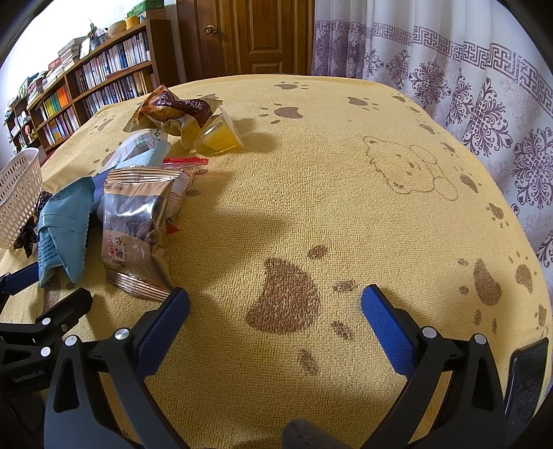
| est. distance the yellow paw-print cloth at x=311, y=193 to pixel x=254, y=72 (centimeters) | 127 |
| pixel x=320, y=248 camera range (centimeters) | 13 |
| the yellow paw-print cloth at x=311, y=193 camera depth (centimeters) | 16 |
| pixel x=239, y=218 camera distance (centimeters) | 15 |
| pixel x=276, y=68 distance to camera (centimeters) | 101 |
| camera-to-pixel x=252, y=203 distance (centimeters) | 15 |
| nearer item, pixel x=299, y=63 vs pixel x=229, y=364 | pixel x=229, y=364 |
